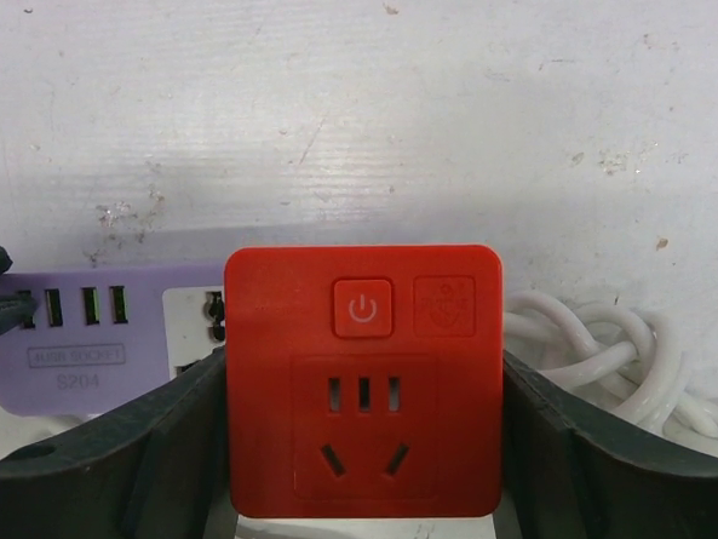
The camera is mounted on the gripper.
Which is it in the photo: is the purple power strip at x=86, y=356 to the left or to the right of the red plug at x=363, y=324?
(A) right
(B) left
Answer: B
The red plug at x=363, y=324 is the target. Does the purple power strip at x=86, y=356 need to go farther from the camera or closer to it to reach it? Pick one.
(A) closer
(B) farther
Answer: A
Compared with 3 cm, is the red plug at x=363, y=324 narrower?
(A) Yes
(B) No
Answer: B
